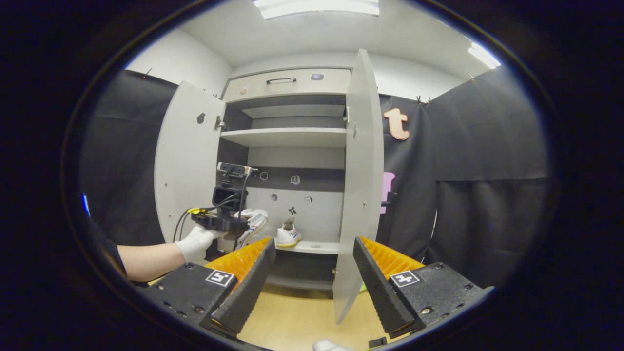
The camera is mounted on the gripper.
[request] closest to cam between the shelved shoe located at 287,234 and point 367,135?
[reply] point 367,135
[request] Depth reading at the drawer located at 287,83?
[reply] 461 millimeters
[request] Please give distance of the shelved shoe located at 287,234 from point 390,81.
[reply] 1412 millimeters
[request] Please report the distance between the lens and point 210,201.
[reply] 465 millimeters
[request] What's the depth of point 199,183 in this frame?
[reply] 412 millimeters
